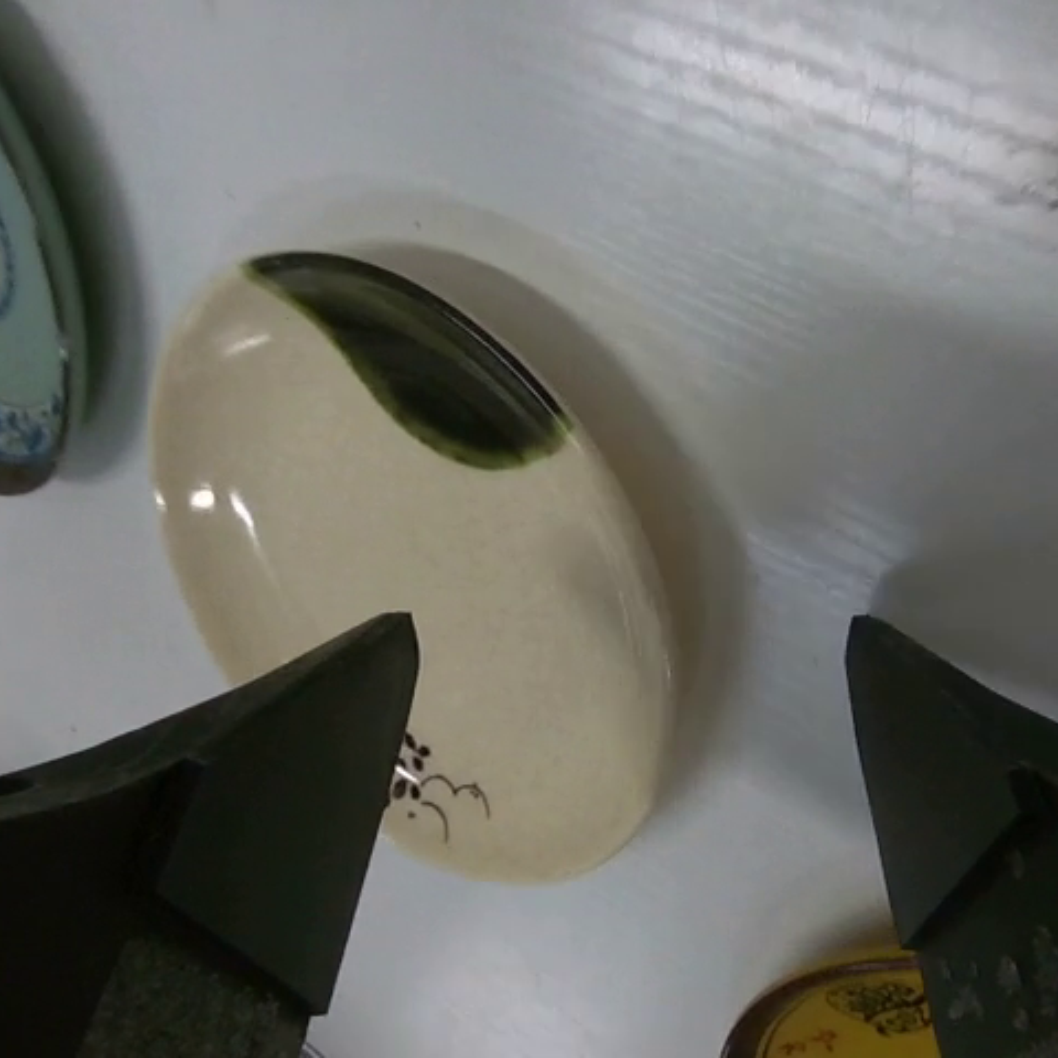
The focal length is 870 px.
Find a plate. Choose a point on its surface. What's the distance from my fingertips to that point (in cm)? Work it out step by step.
Where the fingertips would meet: at (626, 634), depth ≈ 14.9 cm
Plate: at (360, 457), depth ≈ 21.0 cm
Forward = object depth − fingertip depth = 21.0 − 14.9 = 6.1 cm
Right of the fingertips ≈ -6.7 cm
Down from the fingertips ≈ -3.5 cm
Distance = √(forward² + right² + down²) = √(6.1² + (-6.7)² + (-3.5)²) = 9.7 cm
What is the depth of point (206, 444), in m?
0.235
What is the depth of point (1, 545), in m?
0.326
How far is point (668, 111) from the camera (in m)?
0.143
